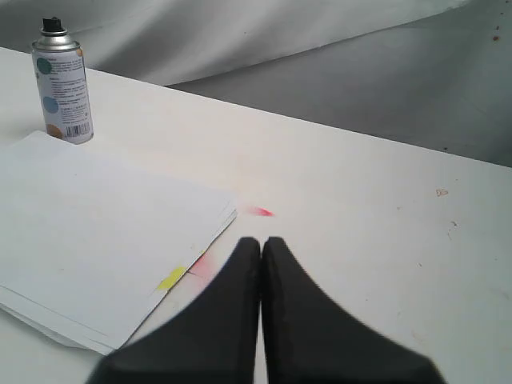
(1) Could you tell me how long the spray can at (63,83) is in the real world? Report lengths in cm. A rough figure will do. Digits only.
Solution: 17
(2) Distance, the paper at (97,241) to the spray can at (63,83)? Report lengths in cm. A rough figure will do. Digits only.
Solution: 27
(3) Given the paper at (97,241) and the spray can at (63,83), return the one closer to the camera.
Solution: paper
